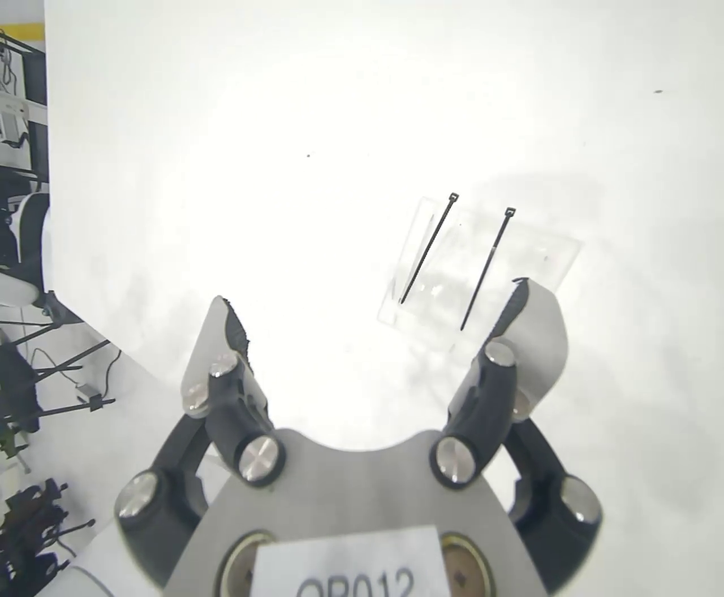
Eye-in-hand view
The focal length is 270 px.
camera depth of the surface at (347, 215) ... 231 mm.
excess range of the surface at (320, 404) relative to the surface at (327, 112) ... 42 mm.
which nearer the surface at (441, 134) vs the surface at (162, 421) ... The surface at (441, 134).
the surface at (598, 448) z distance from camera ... 176 mm.
